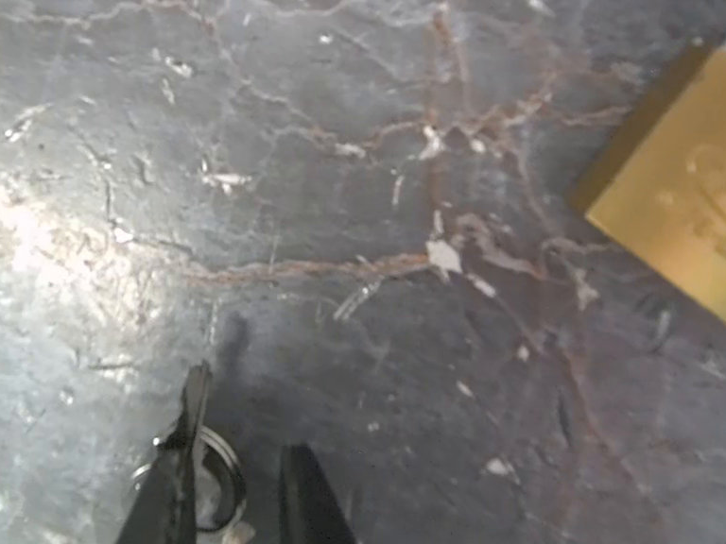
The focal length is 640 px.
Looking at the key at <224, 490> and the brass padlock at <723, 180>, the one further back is the key.
